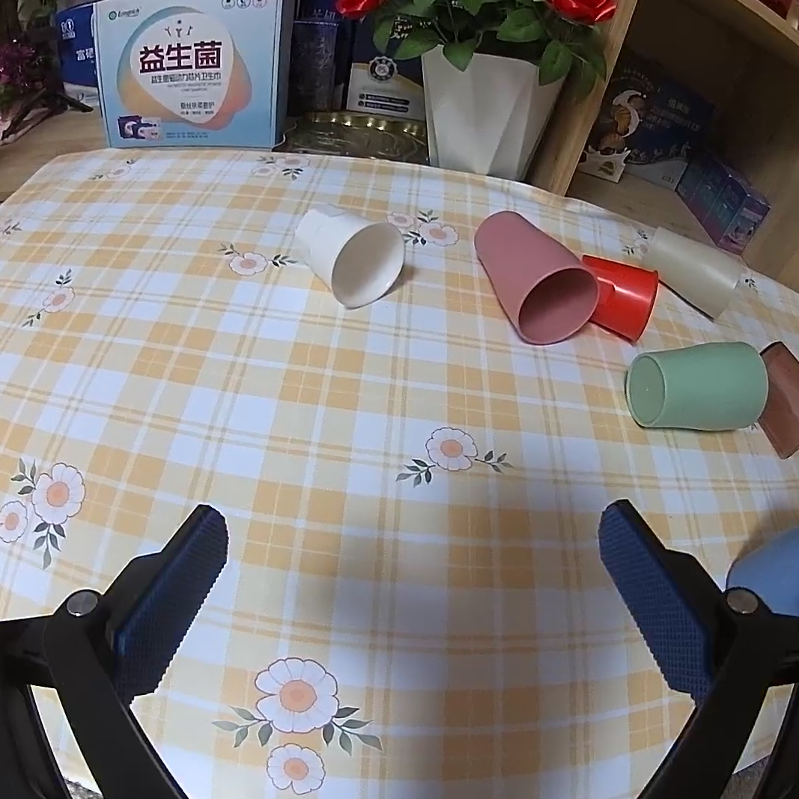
Prompt: If the two vertical halves of the frame changed places, would the green cup at x=714, y=384 be found to the left of the centre line?
Response: yes

Prompt: To push the green cup at x=714, y=384 toward the white cup at x=357, y=255, should I put my hand on the right or left side of the green cup at x=714, y=384, as seen from the camera?
Response: right

Prompt: Which side of the pink cup at x=556, y=299, left or right in the camera view, faces away from the white cup at x=357, y=255?
Response: right

Prompt: Which way, right or left, is the wrong direction to pan the camera to centre the pink cup at x=556, y=299?
Response: left

